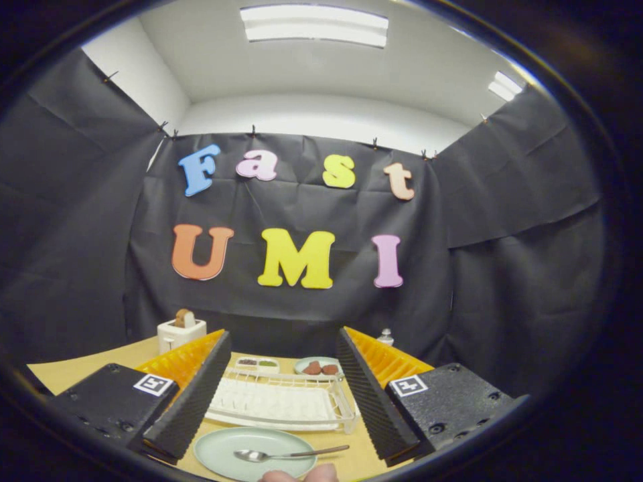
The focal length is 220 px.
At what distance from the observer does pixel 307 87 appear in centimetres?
157.8

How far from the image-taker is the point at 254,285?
92.0cm

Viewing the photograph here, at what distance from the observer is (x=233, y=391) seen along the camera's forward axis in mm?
384

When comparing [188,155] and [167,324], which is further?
[188,155]

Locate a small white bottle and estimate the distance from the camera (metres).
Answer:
(386, 337), 0.622 metres

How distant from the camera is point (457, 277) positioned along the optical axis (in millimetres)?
1031

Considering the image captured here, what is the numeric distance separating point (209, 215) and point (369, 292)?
2.950ft

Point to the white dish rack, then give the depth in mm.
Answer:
[281, 401], 376 mm

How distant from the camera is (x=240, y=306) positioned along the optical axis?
87.9cm

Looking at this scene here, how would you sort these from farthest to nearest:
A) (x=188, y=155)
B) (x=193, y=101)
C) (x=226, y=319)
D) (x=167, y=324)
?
1. (x=193, y=101)
2. (x=188, y=155)
3. (x=226, y=319)
4. (x=167, y=324)

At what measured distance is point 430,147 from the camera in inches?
58.67

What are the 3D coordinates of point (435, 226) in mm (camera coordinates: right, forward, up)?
(686, 1163, 101)

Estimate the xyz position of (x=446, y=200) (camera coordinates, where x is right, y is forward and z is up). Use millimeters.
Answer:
(800, 1173, 291)

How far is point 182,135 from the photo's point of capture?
1.045m

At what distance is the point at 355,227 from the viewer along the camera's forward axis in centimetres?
110.8

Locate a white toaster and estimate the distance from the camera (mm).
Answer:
(181, 332), 482 mm

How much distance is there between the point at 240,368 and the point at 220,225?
73.3 cm

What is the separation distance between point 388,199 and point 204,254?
3.374 ft

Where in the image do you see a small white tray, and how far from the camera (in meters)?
[257, 363], 0.635 meters

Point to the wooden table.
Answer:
(74, 371)

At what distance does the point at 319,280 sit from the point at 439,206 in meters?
0.911

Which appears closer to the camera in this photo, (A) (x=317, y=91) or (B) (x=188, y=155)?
(B) (x=188, y=155)

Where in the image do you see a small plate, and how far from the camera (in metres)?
[319, 367], 0.665 metres
